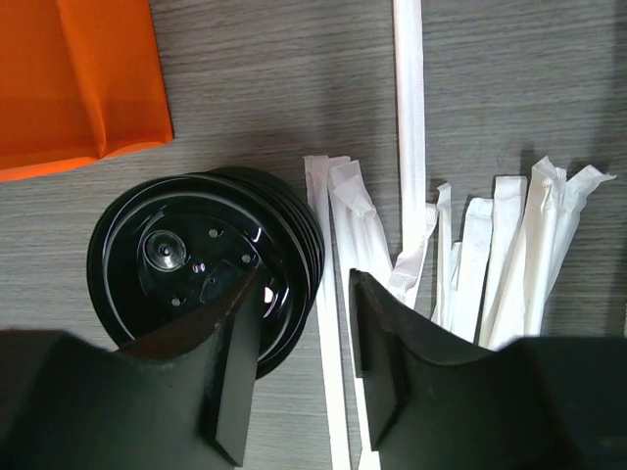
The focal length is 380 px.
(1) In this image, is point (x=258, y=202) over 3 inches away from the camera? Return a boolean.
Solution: True
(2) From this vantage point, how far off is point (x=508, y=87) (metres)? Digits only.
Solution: 0.174
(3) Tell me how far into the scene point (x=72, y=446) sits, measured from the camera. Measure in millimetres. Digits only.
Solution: 36
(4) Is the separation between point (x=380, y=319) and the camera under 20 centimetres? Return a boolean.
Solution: True
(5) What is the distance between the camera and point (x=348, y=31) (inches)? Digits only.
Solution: 7.1
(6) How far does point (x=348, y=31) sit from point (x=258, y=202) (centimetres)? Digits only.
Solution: 10.0
